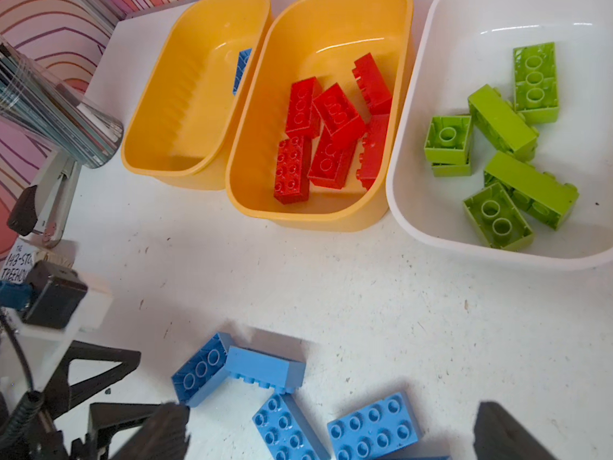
Question: Next: the blue brick at (380, 429) or the yellow tray at (184, 121), which is closer to the camera? Answer in a sentence.
Answer: The blue brick is nearer.

Question: What's the physical length of the blue brick at (380, 429)? Tell me briefly.
Answer: 64 millimetres, roughly.

